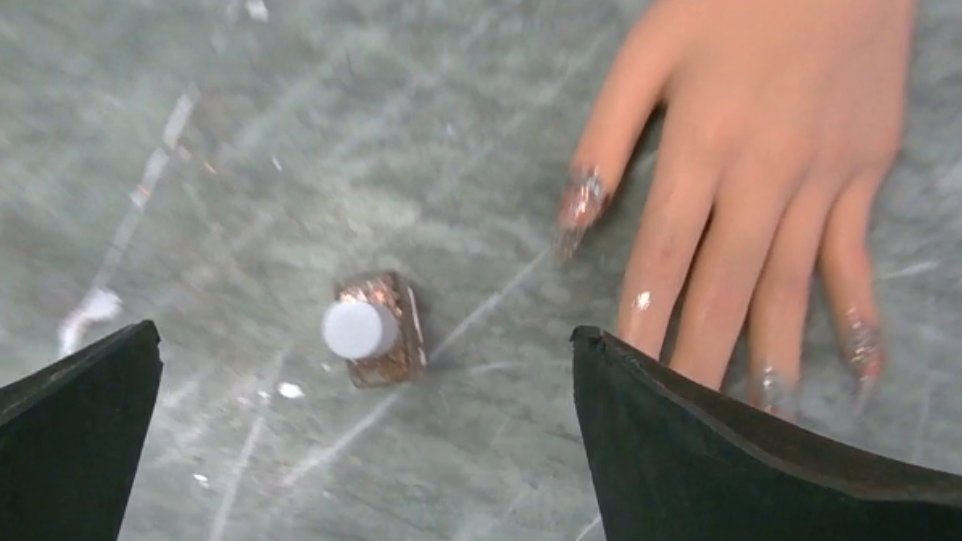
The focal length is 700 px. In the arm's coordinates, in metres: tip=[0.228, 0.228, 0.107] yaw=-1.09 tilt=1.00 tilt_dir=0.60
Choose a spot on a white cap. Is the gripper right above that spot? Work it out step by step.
White cap: at (356, 321)
Spot straight below the gripper: (387, 336)
Offset right in the picture ~ -0.007 m
Offset up in the picture ~ 0.004 m
Picture right, in the arm's axes = (cos(yaw), sin(yaw)) = (cos(-1.09), sin(-1.09)) = (0.462, -0.887)
Picture up, in the arm's axes = (-sin(yaw), cos(yaw)) = (0.887, 0.462)
Move = offset right * picture right + offset up * picture up = -0.007 * (0.462, -0.887) + 0.004 * (0.887, 0.462) = (0.000, 0.008) m
New position = tip + move = (0.228, 0.228) + (0.000, 0.008) = (0.228, 0.236) m
Length of the move = sqrt(0.000**2 + 0.008**2) = 0.008 m
Lined up (within 0.02 m)? 0.008 < 0.02, so yes
